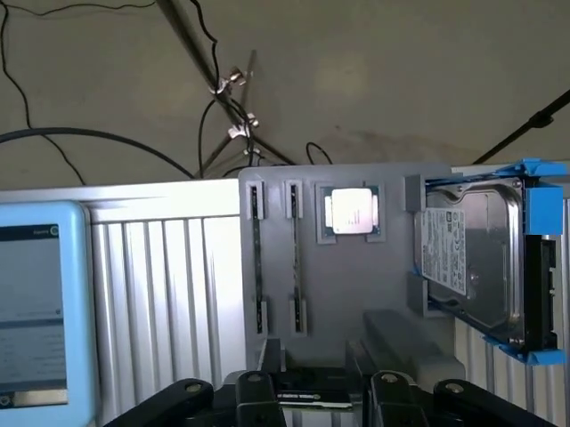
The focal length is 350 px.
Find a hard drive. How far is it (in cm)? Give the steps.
Pixel: (485, 270)
Edges: (484, 180), (486, 335)
Apparent span = √((486 - 484)² + (335 - 180)²) = 155 px
Physical span ≈ 10.0 cm
Distance from the camera = focal length × physical span / apparent span = 350 × 10.0 / 155 = 22.6 cm
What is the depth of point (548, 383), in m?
0.356
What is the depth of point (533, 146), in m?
1.198
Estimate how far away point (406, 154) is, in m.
1.204
